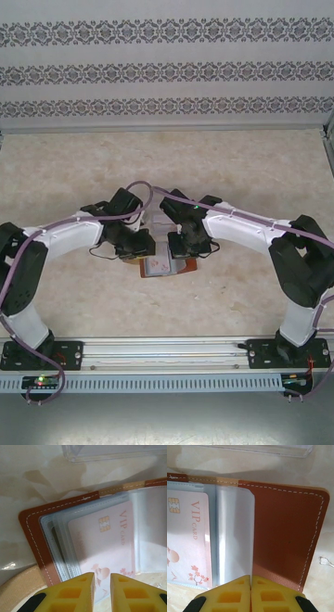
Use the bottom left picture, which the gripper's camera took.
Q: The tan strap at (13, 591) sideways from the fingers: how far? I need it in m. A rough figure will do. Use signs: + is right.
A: -0.07
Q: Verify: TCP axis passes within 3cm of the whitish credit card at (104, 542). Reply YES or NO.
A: YES.
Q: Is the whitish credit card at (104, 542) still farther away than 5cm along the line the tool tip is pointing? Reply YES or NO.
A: NO.
